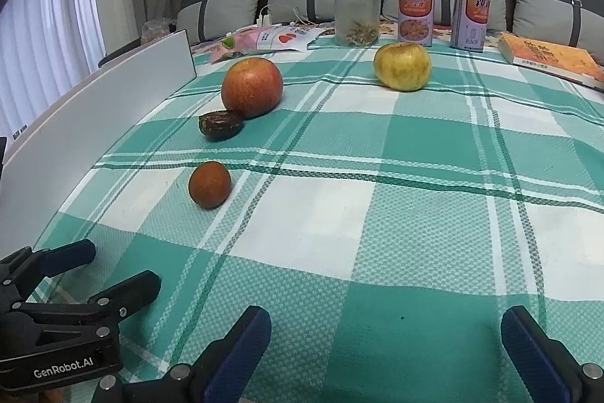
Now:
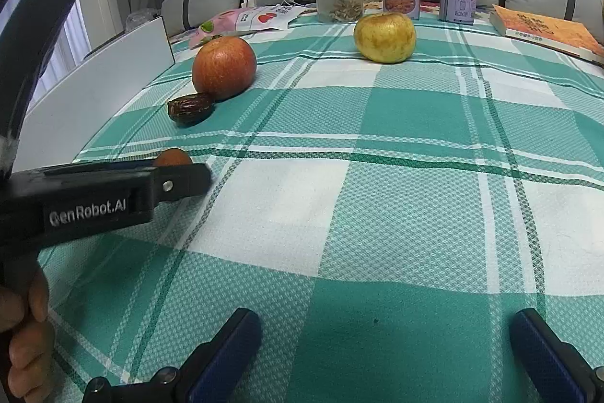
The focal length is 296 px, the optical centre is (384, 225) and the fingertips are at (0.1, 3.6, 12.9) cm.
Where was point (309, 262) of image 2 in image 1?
[342, 268]
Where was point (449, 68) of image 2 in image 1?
[461, 97]
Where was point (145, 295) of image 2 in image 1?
[187, 294]
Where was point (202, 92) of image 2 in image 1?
[232, 110]
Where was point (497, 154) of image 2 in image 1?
[504, 180]
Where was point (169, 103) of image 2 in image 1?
[201, 117]
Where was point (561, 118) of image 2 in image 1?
[561, 146]
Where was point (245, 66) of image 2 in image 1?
[274, 88]
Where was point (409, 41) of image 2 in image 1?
[425, 71]
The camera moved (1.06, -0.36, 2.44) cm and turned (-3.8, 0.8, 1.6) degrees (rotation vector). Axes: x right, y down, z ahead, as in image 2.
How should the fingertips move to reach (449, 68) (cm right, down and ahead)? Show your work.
Same point in image 1: (461, 97)
Lens distortion: too large to triangulate
Depth ~ 26.6 cm
Right of the camera ~ 6.6 cm
Down from the camera ~ -16.0 cm
From the fingertips = (right, down, depth) - fingertips = (6.6, -16.0, 26.6) - (0.1, 3.6, 12.9) = (6.5, -19.6, 13.7) cm
Would closing now pinch that exact spot? no
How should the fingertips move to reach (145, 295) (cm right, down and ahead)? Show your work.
Same point in image 1: (187, 294)
Lens distortion: too large to triangulate
Depth ~ 11.1 cm
Right of the camera ~ -12.2 cm
Down from the camera ~ 3.6 cm
From the fingertips = (right, down, depth) - fingertips = (-12.2, 3.6, 11.1) - (0.1, 3.6, 12.9) = (-12.3, 0.0, -1.8) cm
Would closing now pinch that exact spot? no
